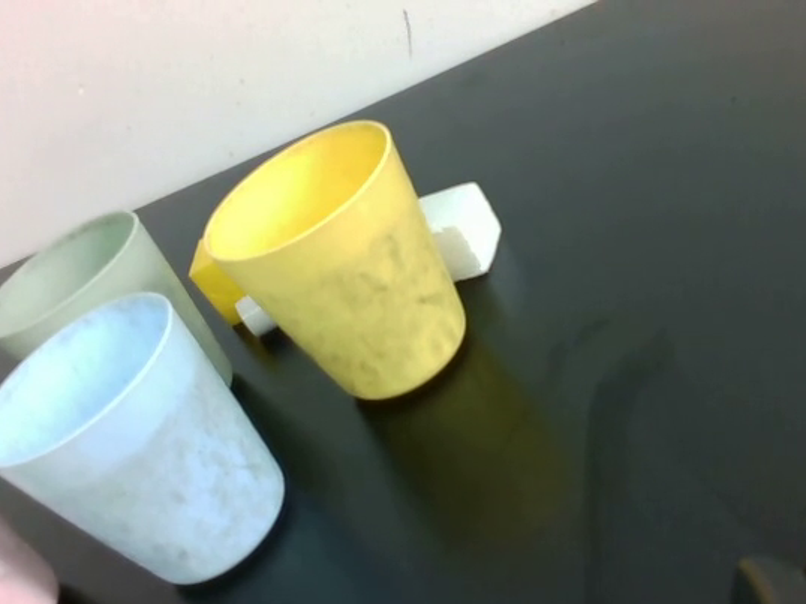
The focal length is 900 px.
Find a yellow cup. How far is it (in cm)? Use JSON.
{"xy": [322, 236], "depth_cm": 29.9}
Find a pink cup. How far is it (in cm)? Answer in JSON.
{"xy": [6, 583], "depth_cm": 33.7}
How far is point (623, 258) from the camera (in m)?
0.34
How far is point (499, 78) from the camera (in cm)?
51.3
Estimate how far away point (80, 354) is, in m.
0.34
